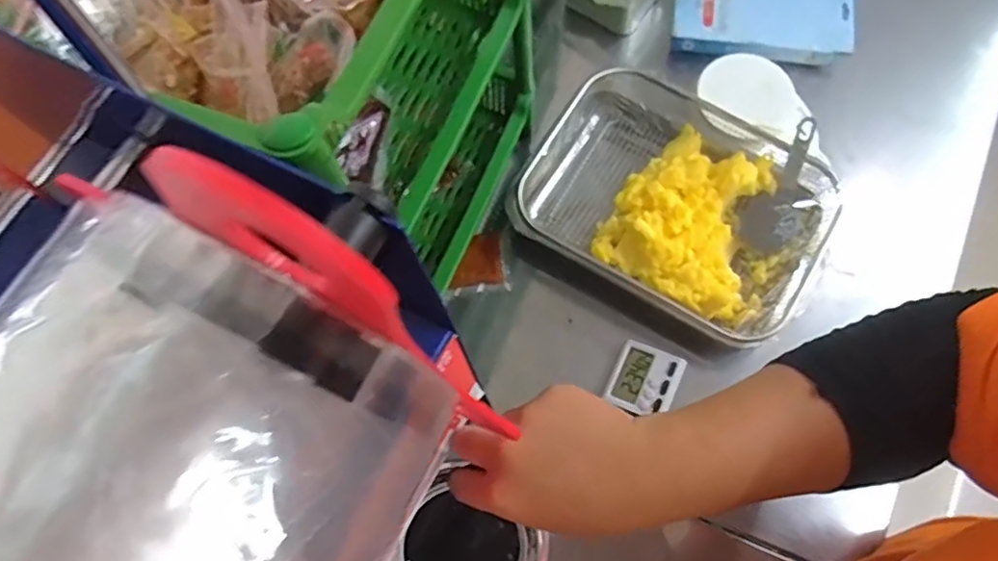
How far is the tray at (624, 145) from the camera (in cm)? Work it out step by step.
Edges: (545, 134), (813, 275)
True size: about 30.9 cm
Size in pixels = sqrt((813 - 545)^2 + (275 - 134)^2) = 303 px
Focal length: about 600 px
Distance from the camera = focal length * true size / size in pixels = 600 * 30.9 / 303 = 61.2 cm
